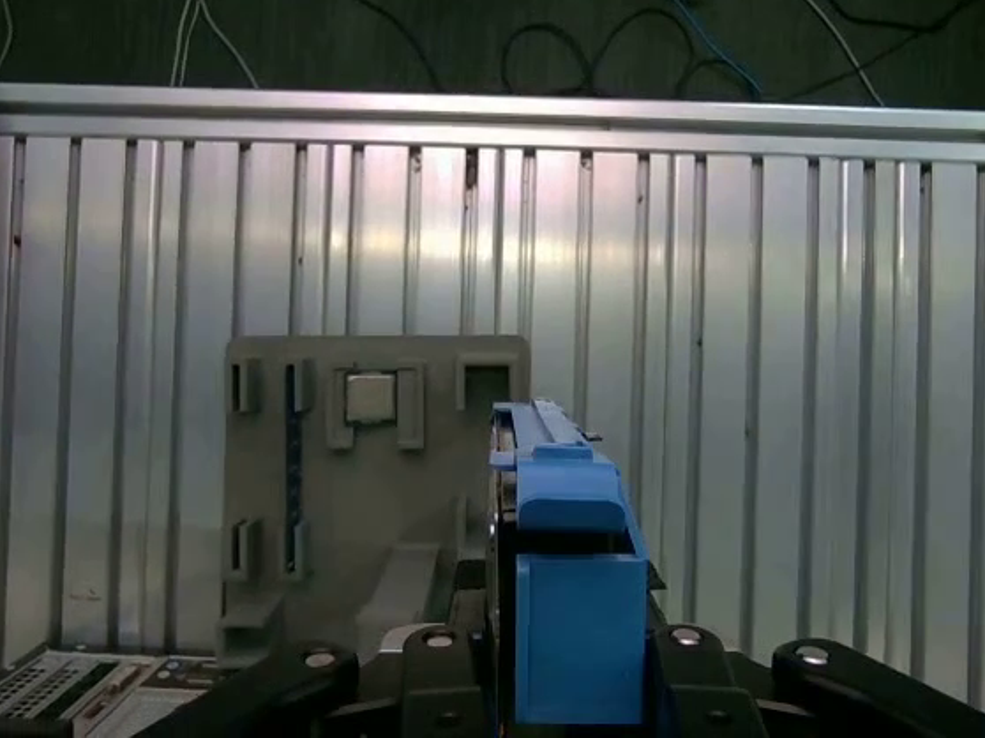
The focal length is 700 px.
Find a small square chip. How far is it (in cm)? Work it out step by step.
Pixel: (368, 399)
Endpoints: (345, 399), (396, 399)
Size in the image = 396 − 345 = 51 px
True size ≈ 3.4 cm
Distance from the camera = focal length × true size / size in the image = 700 × 3.4 / 51 = 46.7 cm
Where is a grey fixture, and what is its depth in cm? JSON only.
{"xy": [376, 491], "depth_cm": 47.6}
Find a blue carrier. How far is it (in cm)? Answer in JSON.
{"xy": [560, 562], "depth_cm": 11.2}
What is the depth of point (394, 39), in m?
1.34
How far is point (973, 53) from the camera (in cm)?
135.3
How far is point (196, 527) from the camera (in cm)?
48.3
